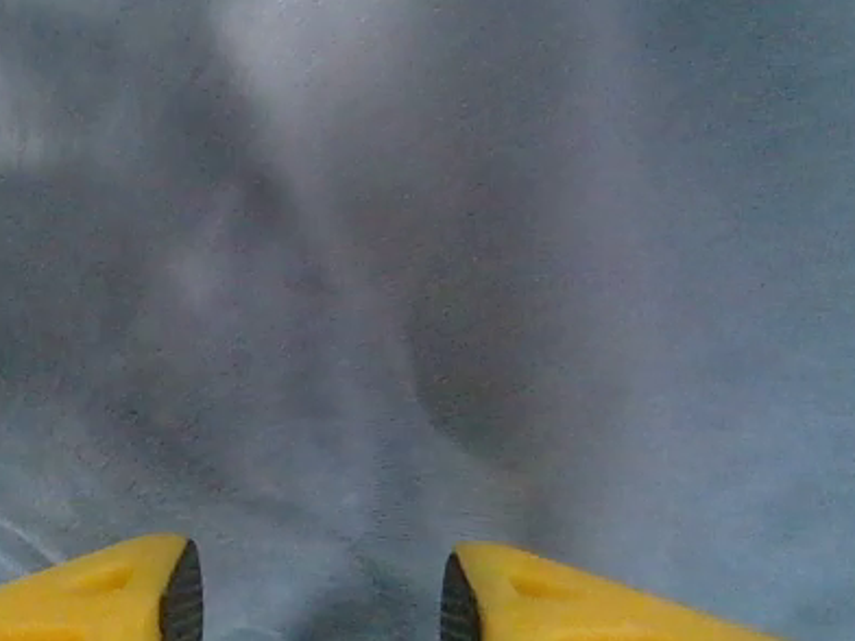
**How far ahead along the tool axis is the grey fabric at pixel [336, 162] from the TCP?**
4.3 centimetres

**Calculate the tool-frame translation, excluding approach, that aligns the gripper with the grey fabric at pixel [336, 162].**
0.2 centimetres right, then 3.3 centimetres up

